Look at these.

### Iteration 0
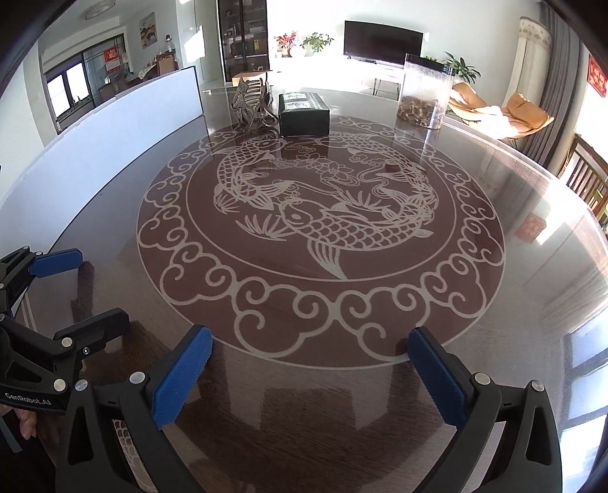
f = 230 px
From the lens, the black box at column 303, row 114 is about 22.9 centimetres away.
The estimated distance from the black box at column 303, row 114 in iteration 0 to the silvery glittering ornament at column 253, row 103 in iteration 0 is 6.8 centimetres.
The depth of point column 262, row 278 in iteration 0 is 13.7 centimetres.

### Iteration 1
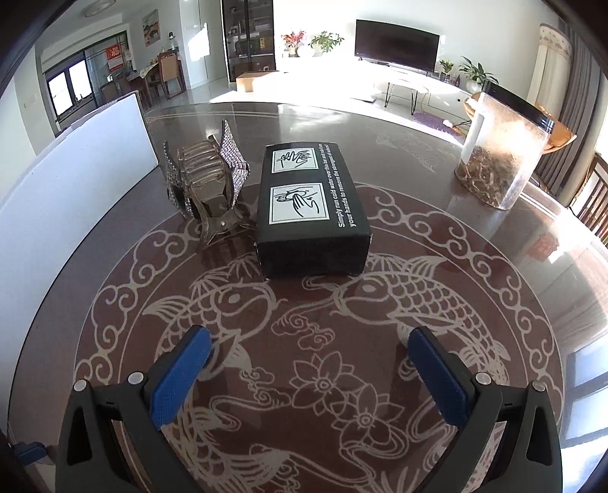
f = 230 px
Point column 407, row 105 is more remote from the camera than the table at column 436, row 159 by 162.7 centimetres.
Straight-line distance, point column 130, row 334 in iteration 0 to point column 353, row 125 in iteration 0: 34.0 centimetres.
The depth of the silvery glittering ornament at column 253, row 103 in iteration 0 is 23.5 centimetres.
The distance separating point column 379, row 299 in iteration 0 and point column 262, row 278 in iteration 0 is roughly 7.0 centimetres.
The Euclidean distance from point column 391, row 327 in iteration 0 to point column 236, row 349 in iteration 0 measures 8.3 centimetres.
